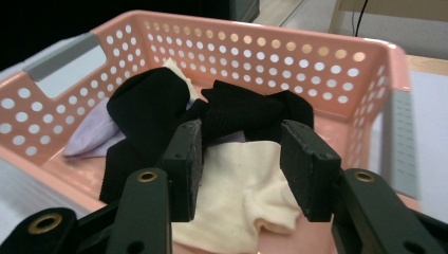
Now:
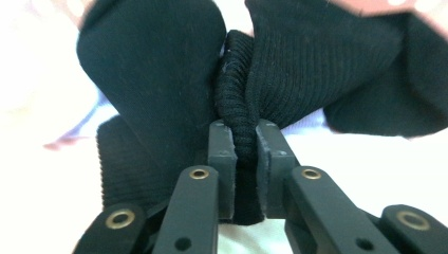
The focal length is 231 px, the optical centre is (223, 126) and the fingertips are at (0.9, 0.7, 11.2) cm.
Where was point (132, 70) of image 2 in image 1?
[137, 115]
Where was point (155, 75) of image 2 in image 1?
[149, 117]
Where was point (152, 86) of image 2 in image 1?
[147, 122]
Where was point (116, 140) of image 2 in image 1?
[120, 153]
